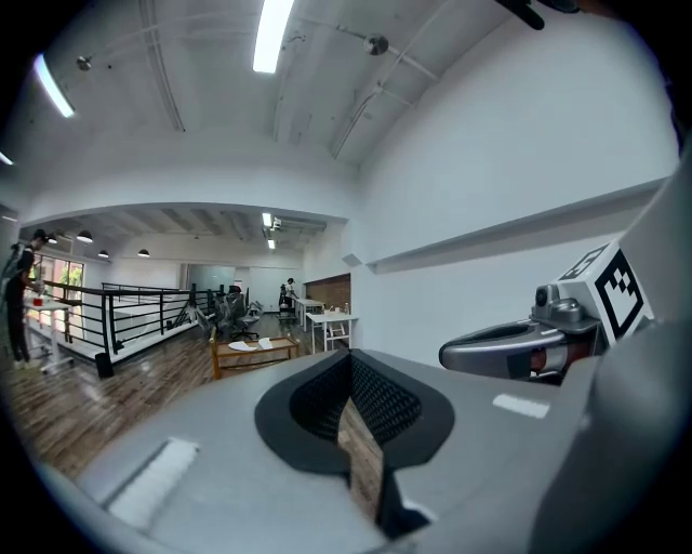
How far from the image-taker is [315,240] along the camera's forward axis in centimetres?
513.8

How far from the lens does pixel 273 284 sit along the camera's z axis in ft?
19.583

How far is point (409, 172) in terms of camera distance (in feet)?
4.699

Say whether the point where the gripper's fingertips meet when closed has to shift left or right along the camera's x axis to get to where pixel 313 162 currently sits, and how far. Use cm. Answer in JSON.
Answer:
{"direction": "left", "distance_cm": 50.6}

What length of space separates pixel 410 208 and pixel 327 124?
167.6 cm

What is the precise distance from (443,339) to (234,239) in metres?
6.970

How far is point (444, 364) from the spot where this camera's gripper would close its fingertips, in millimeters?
103

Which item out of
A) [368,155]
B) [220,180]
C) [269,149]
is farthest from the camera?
[368,155]

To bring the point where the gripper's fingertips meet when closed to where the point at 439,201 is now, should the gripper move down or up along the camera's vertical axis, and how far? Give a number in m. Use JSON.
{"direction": "up", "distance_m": 0.614}

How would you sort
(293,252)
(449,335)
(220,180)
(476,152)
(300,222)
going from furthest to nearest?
(293,252), (300,222), (220,180), (449,335), (476,152)

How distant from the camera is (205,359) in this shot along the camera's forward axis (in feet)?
6.145

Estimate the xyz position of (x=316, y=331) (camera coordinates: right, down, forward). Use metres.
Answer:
(-0.830, 1.583, 4.123)

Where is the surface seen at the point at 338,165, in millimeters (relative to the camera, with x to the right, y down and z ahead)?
(-133, -1628, 2226)

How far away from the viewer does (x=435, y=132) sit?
1.089 m

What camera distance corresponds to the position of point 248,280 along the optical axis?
5.841 m

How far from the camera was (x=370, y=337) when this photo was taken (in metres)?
2.024

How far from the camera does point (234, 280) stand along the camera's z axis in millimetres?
5638

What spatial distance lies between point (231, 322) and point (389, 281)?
3.253 meters

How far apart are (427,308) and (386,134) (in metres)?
2.167

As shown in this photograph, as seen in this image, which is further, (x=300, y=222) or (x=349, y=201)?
(x=300, y=222)

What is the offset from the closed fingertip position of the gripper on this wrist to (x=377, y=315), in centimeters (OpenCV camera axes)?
(39.2, 52.5, 199.3)

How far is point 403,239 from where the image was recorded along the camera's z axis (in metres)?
1.522

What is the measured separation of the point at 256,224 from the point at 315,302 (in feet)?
11.194

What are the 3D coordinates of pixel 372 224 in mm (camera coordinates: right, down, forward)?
(316, -605, 2023)

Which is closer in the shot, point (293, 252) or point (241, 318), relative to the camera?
point (241, 318)

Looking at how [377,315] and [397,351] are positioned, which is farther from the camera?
[377,315]

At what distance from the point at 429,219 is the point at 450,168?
446 mm
